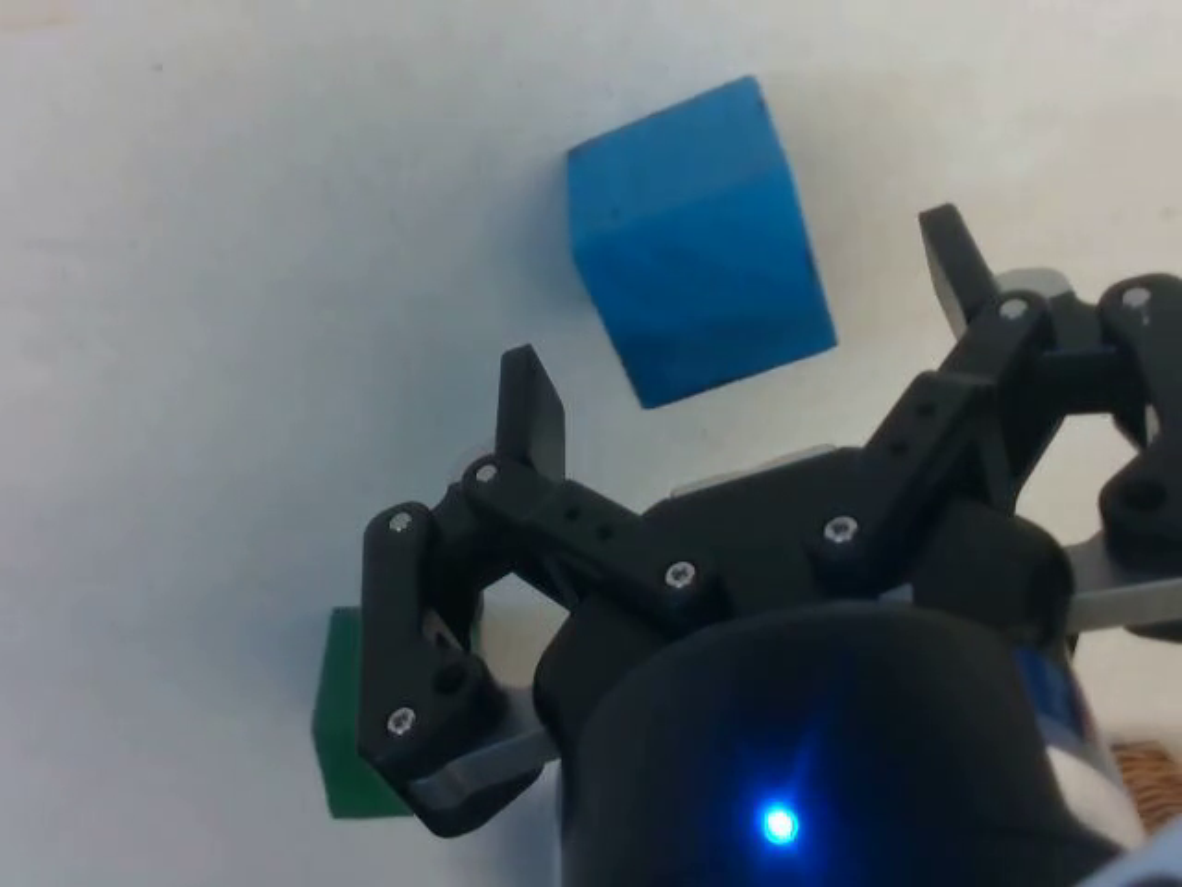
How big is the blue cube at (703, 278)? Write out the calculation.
Physical size ≈ 6.5 cm
Opposite edges: (650, 118), (736, 377)
Size in the image = √((736 − 650)² + (377 − 118)²) = 273 px
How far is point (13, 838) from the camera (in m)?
0.459
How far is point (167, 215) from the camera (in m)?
0.286
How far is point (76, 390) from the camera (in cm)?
32.0
